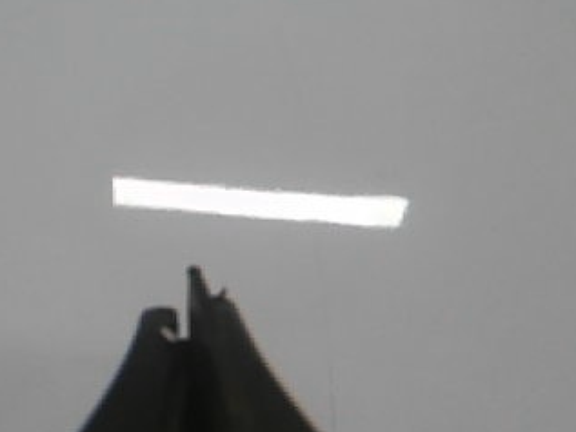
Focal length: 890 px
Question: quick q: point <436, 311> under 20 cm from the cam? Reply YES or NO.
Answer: NO.

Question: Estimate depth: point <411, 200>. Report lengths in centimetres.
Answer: 38.2 cm.

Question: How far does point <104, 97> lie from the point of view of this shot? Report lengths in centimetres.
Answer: 37.1 cm.

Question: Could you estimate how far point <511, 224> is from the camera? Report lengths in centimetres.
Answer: 38.7 cm.

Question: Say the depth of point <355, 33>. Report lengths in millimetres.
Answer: 382 mm.

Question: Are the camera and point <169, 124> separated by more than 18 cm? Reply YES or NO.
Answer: YES.

